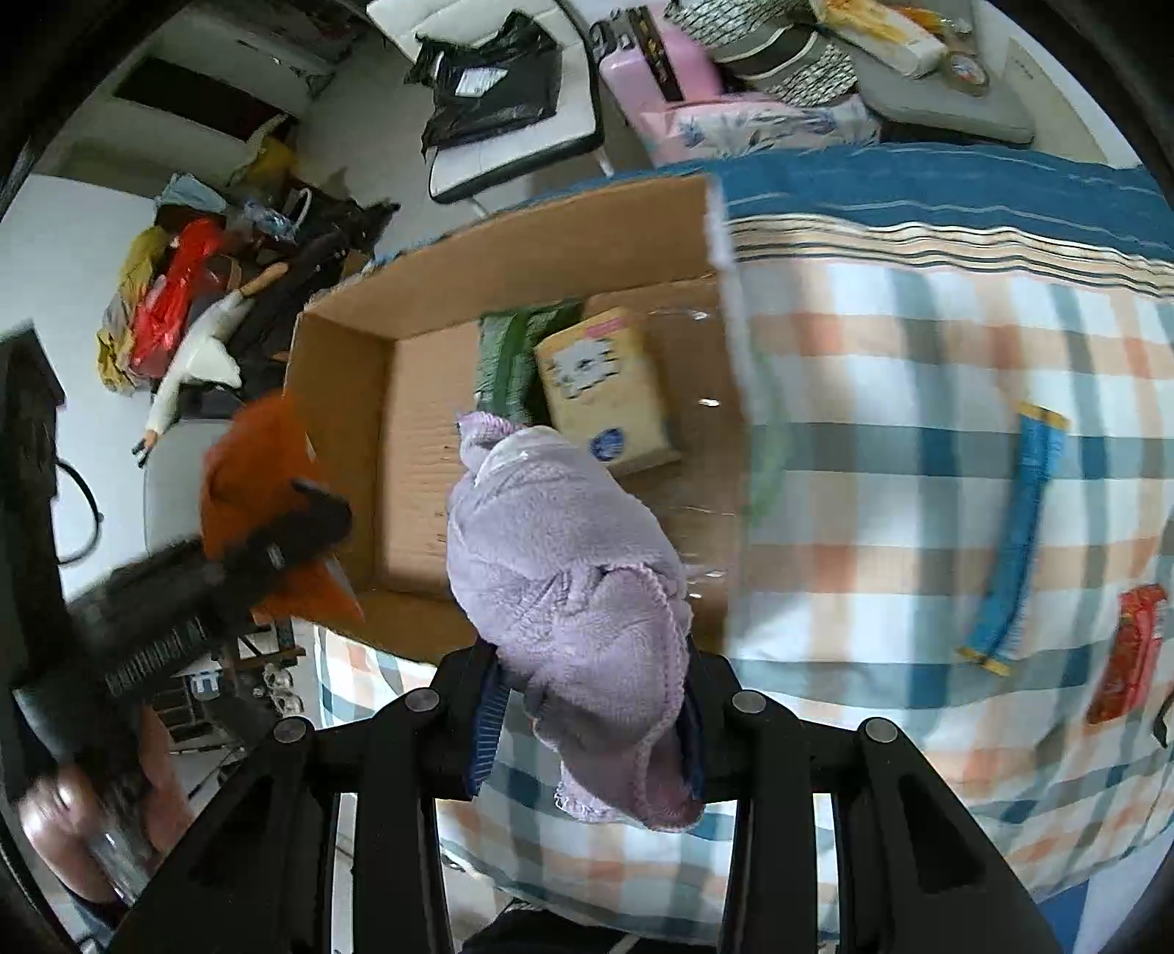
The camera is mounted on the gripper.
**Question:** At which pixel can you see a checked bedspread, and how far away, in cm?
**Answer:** (918, 382), 22.0 cm

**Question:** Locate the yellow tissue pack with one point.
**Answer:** (602, 390)

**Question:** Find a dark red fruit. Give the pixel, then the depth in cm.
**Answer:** not visible

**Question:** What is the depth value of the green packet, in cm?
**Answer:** about 28.6 cm

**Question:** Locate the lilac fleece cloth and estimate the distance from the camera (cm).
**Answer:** (566, 580), 8.6 cm

